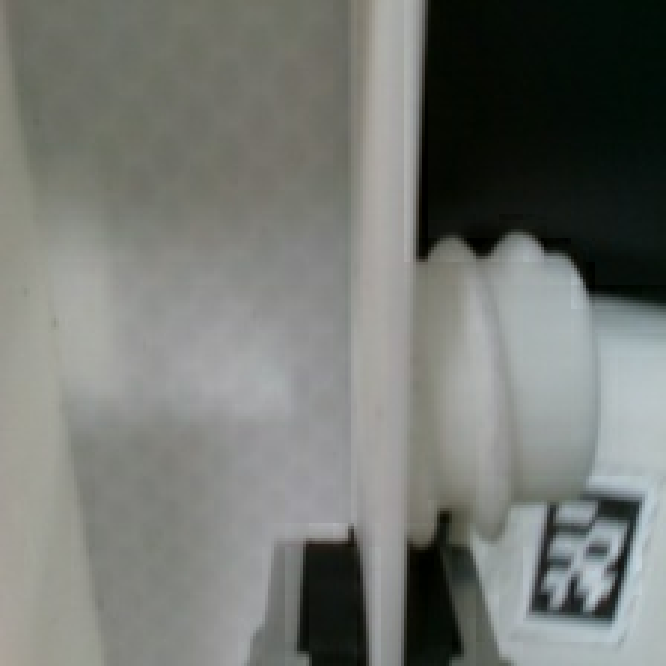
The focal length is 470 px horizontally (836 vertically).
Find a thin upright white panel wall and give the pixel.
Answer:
(388, 269)

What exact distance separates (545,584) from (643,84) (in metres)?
0.059

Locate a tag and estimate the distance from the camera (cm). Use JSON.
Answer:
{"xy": [596, 554], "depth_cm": 9.8}

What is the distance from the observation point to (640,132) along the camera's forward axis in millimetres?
91

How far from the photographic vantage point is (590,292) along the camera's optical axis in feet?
0.321

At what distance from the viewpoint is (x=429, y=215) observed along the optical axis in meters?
0.093

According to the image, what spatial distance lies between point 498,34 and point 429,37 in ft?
0.041

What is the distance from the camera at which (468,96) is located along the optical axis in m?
0.088

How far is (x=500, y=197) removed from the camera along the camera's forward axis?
0.093m

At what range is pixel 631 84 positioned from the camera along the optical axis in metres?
0.089

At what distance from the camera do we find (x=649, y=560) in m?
0.099

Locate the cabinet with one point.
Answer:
(179, 328)

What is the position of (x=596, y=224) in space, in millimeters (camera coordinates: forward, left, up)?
(95, -52, 12)

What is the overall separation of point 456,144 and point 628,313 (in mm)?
42

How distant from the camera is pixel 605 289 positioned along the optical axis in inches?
3.84

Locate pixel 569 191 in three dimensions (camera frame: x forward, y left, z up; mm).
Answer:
(93, -46, 15)
